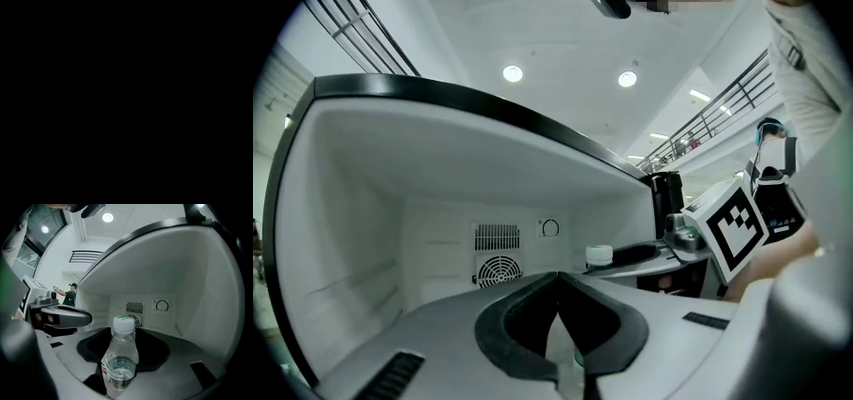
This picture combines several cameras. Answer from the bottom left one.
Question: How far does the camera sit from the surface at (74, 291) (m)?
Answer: Depth: 1.525 meters.

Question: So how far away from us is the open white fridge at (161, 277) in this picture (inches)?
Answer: Around 3.4 inches.

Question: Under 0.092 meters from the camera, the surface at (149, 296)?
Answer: No

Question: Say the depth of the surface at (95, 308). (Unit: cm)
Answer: That's 29.0 centimeters.

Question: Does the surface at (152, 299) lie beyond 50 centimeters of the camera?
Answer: No

